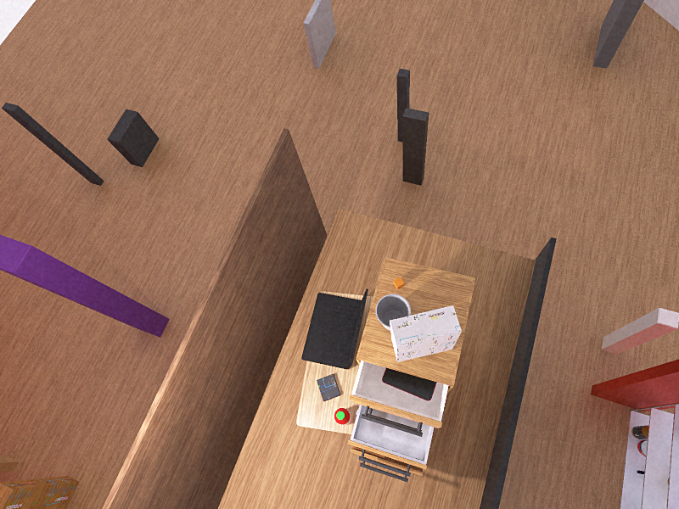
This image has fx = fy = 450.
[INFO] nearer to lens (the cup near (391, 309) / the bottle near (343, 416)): the cup
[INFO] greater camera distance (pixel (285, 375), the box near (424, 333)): pixel (285, 375)
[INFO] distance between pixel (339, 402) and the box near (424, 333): 3 feet
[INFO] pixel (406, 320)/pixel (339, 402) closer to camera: pixel (406, 320)
